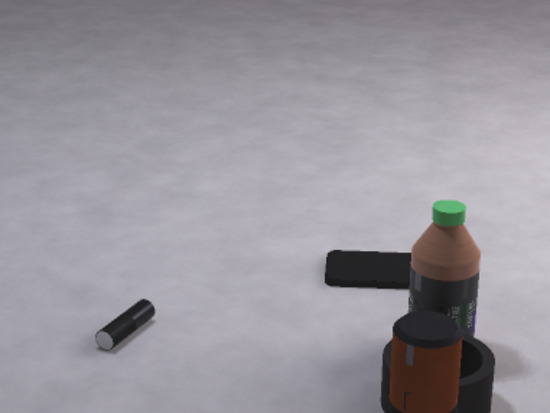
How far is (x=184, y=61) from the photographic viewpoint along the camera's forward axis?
1.972 m

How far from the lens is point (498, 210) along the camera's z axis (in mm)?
1427

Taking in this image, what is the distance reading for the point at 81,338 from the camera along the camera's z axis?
45.17 inches

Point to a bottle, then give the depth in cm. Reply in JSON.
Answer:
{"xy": [446, 267], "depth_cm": 106.2}

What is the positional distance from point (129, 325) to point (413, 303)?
27.0 cm

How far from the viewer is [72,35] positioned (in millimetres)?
2107

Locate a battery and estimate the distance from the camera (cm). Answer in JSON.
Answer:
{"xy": [124, 324], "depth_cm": 113.6}

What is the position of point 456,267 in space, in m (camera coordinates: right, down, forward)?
(0.163, 0.055, 1.062)

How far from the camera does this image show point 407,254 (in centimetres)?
129.6

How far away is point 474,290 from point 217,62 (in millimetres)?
975

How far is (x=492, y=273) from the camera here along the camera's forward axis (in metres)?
1.273

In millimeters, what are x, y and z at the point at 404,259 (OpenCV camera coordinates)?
(140, 57, 1286)

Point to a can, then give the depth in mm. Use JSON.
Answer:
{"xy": [423, 397], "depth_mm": 896}

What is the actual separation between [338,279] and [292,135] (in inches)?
17.86

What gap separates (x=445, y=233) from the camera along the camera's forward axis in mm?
1066

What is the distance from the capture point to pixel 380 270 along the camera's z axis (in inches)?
49.63
